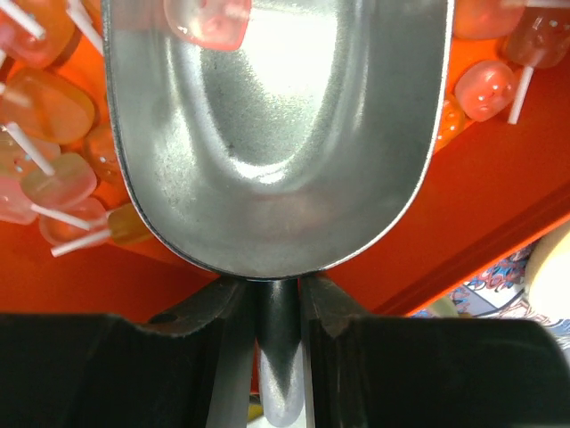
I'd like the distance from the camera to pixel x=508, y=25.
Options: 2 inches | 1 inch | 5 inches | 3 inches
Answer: 5 inches
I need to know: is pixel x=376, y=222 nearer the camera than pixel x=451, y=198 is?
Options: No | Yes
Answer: Yes
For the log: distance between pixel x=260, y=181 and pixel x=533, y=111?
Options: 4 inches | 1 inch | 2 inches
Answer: 4 inches
